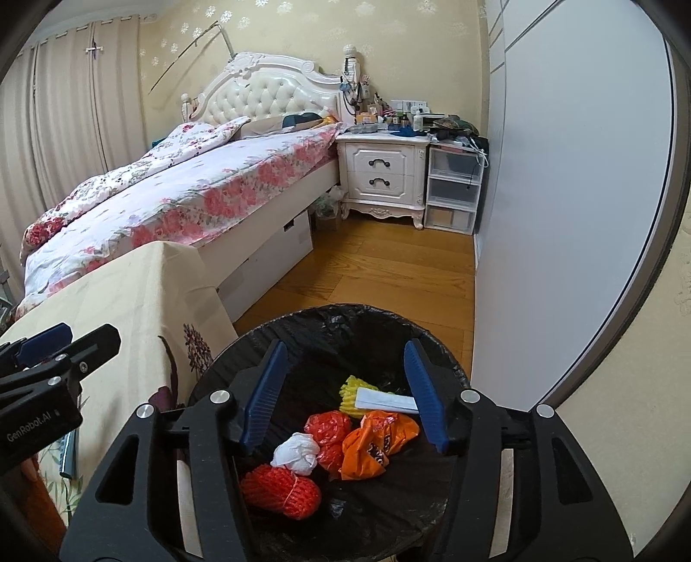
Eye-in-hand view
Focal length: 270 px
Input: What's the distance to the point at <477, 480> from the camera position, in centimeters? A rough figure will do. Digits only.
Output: 4
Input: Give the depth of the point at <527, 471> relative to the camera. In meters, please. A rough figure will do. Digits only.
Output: 0.05
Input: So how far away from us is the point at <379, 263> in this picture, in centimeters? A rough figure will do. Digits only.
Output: 131
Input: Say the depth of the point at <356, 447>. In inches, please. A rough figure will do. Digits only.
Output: 8
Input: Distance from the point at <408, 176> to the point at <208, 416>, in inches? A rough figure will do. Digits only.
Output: 60
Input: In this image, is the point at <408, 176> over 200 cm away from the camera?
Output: No
